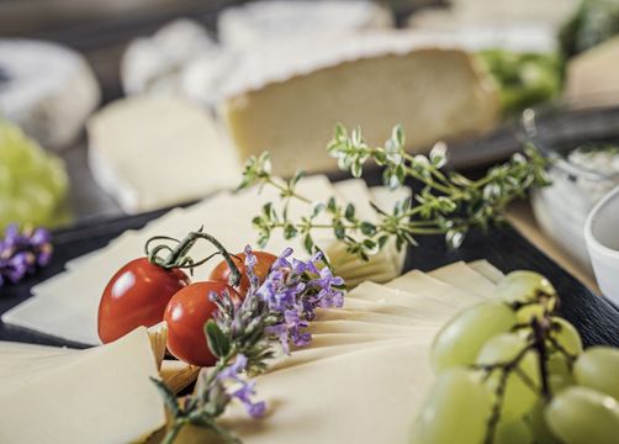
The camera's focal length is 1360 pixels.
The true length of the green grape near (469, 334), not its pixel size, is 24 millimetres.
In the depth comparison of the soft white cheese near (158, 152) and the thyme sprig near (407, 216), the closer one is the thyme sprig.
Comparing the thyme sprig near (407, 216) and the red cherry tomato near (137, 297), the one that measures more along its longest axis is the thyme sprig.
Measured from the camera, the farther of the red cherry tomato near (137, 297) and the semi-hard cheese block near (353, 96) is the semi-hard cheese block.
